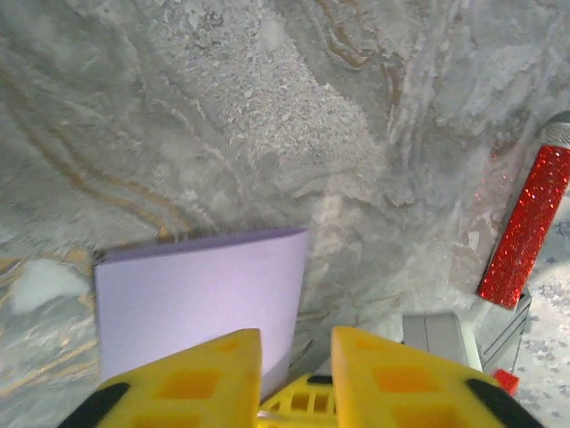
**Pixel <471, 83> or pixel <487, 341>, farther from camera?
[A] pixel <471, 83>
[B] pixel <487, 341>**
[B]

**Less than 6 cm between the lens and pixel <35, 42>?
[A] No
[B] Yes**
[A]

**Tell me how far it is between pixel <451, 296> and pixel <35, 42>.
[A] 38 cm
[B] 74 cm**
[A]

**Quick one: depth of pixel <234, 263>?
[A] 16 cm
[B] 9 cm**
[A]

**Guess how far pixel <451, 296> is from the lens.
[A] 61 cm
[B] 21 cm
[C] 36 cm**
[C]

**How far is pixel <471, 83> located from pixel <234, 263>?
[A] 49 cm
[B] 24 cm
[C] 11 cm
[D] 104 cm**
[B]

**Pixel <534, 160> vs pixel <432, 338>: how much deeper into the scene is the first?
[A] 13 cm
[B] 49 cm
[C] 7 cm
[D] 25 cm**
[D]

